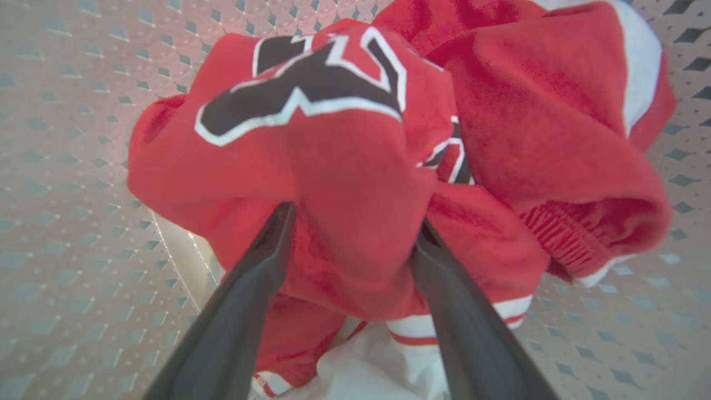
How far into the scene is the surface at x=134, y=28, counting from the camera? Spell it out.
Ten centimetres
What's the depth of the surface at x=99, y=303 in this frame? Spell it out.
Eleven centimetres
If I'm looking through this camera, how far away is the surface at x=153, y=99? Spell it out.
Fourteen centimetres
